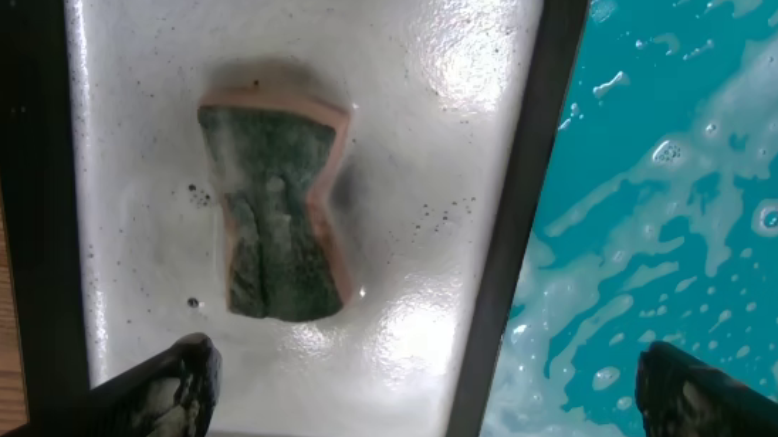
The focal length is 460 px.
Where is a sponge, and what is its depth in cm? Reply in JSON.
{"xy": [274, 132], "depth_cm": 16.5}
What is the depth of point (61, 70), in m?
0.168
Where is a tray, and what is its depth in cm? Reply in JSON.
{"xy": [425, 31], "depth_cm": 17.8}
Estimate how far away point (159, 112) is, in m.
0.182
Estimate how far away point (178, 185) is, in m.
0.191
